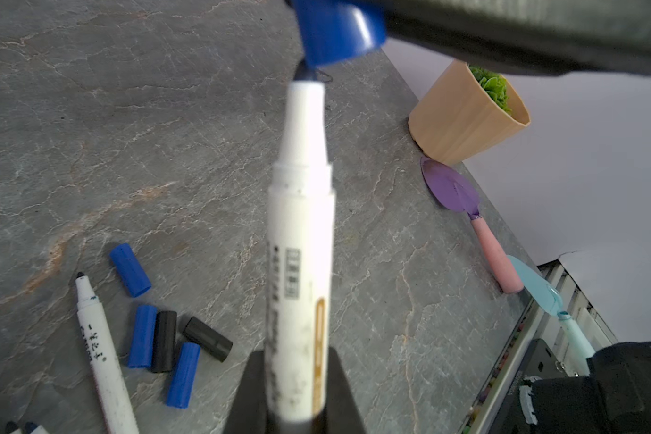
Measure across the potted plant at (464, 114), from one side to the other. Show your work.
Real span ≈ 11.8 cm
Opposite edges: (442, 74), (484, 149)
Span in the image = √((484 - 442)² + (149 - 74)²) = 86 px
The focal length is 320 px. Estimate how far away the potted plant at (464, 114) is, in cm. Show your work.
Distance from the camera = focal length · real span / span in the image = 320 · 11.8 / 86 = 43.9 cm
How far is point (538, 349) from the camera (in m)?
0.402
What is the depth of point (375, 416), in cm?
26.1
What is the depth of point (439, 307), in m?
0.358
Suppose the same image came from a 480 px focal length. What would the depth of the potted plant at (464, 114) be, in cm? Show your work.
Distance from the camera = focal length · real span / span in the image = 480 · 11.8 / 86 = 65.9 cm
